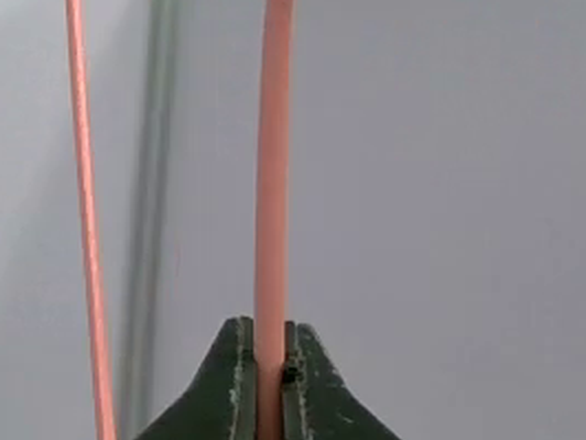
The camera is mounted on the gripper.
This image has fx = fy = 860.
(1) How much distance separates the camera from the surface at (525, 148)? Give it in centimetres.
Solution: 84.4
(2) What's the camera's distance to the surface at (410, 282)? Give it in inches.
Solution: 35.0
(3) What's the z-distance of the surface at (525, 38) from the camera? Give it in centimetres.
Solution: 85.1
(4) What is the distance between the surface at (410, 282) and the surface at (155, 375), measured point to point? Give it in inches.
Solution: 13.7
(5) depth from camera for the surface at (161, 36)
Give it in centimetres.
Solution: 105.0
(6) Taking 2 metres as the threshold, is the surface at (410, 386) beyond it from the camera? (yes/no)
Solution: no
